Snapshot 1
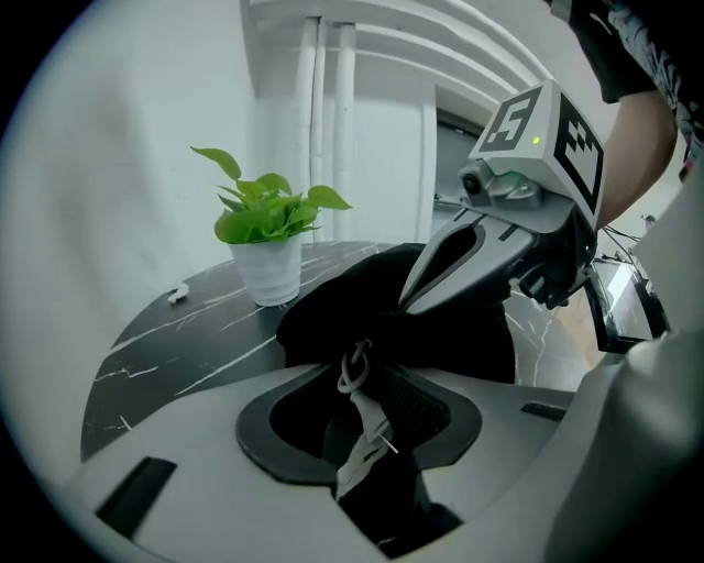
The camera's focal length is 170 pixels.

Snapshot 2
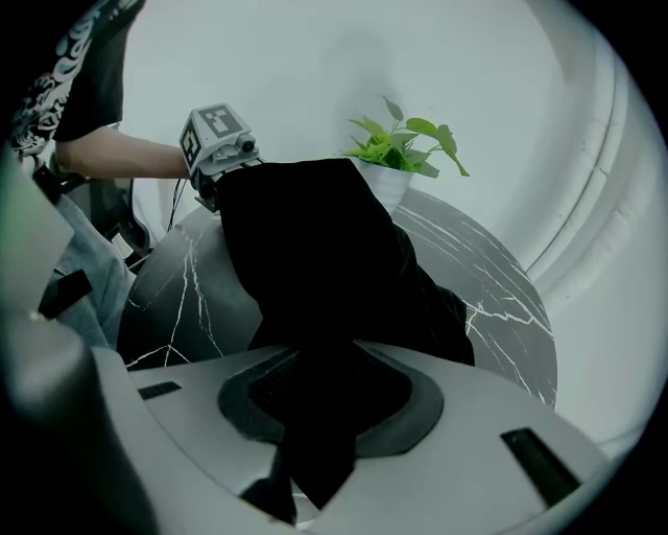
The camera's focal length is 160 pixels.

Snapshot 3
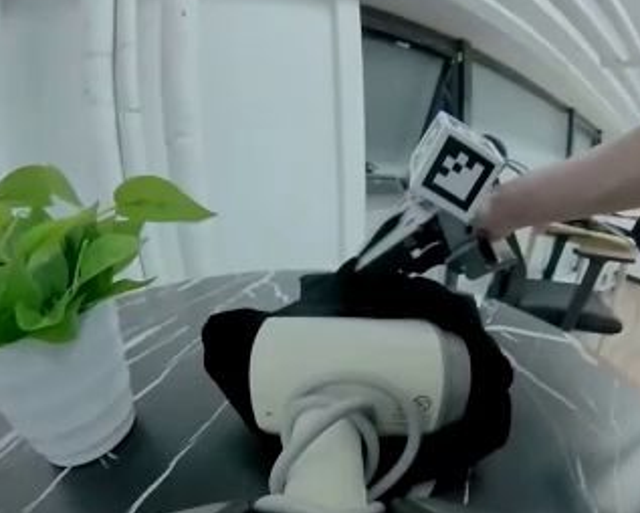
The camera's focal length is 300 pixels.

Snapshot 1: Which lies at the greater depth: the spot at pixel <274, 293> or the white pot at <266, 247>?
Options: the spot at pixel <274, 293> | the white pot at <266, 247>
the spot at pixel <274, 293>
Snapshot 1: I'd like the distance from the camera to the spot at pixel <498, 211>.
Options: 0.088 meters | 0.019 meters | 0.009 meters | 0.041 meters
0.088 meters
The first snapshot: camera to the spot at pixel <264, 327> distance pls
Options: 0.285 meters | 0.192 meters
0.192 meters
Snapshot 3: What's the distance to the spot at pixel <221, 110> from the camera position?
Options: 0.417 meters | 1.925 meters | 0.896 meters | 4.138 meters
0.896 meters
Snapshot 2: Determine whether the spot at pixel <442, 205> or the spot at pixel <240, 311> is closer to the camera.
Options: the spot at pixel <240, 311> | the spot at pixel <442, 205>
the spot at pixel <240, 311>
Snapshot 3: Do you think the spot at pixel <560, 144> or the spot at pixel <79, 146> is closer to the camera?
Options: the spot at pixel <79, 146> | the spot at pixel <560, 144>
the spot at pixel <79, 146>
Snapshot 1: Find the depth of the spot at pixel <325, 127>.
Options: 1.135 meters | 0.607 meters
0.607 meters
